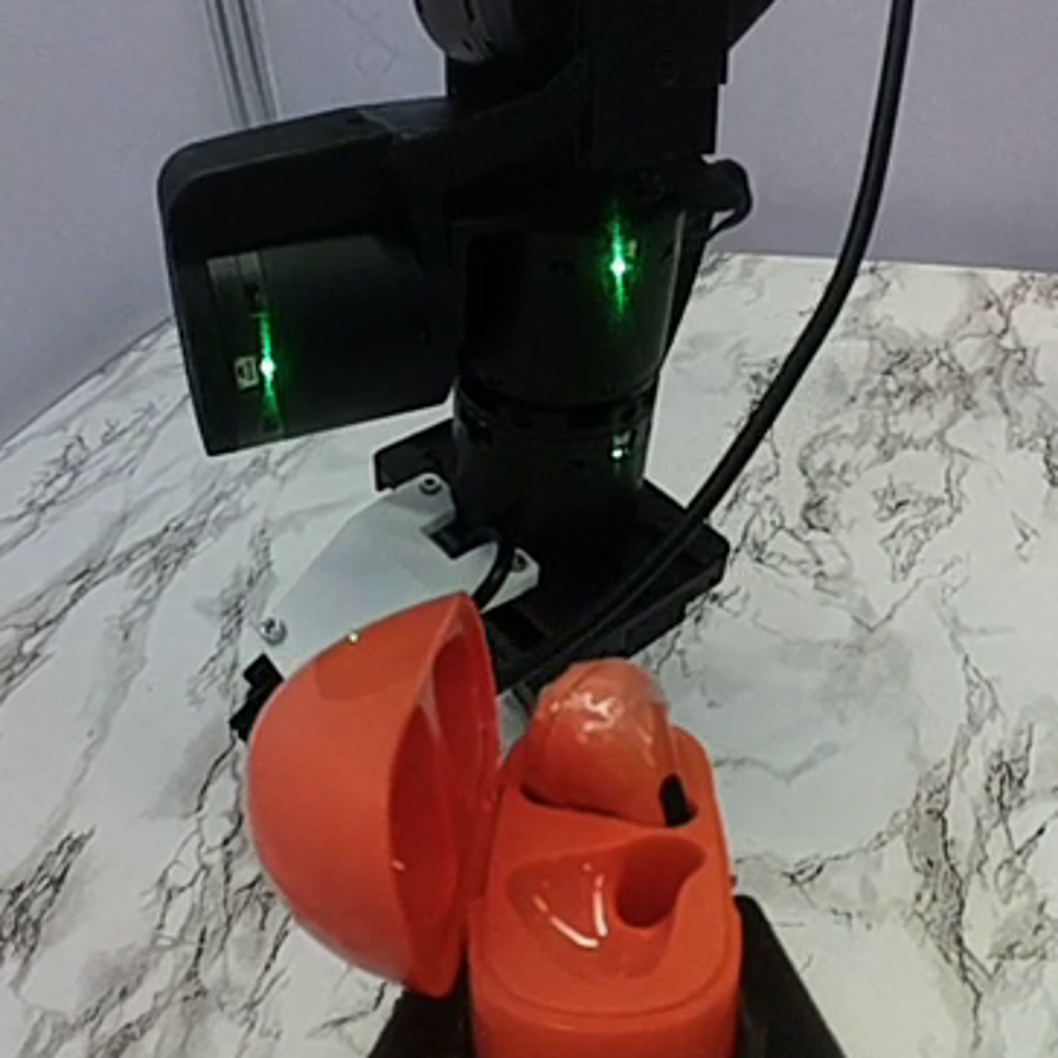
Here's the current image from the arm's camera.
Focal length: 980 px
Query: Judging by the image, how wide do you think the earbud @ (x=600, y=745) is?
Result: 1.3 centimetres.
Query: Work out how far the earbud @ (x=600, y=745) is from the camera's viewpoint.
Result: 8.2 centimetres.
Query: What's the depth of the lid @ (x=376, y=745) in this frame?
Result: 6.4 centimetres.
